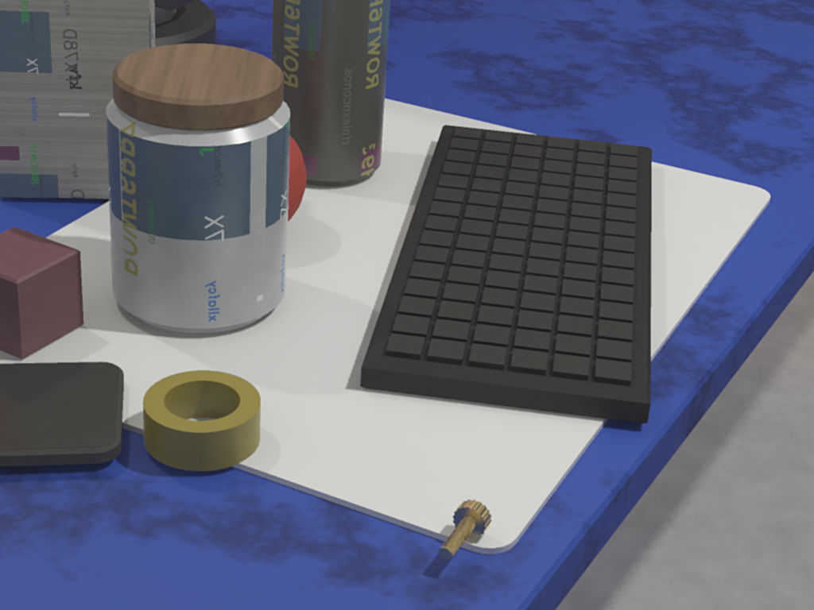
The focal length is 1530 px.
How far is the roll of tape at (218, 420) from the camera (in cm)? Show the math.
Real size: about 4.8 cm
Endpoints: (143, 420), (260, 420)
Apparent size = 260 - 143 = 117 px
Distance = focal length * real size / apparent size = 1530 * 4.8 / 117 = 62.8 cm
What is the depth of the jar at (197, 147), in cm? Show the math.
Real size: about 13.9 cm
Endpoints: (197, 44), (197, 333)
Apparent size = 333 - 44 = 289 px
Distance = focal length * real size / apparent size = 1530 * 13.9 / 289 = 73.6 cm
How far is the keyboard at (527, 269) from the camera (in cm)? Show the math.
Real size: about 12.9 cm
Endpoints: (399, 254), (650, 285)
Apparent size = sqrt((650 - 399)^2 + (285 - 254)^2) = 253 px
Distance = focal length * real size / apparent size = 1530 * 12.9 / 253 = 78.0 cm
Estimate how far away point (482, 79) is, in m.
1.07
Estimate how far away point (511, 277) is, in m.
0.77
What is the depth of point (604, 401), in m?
0.68
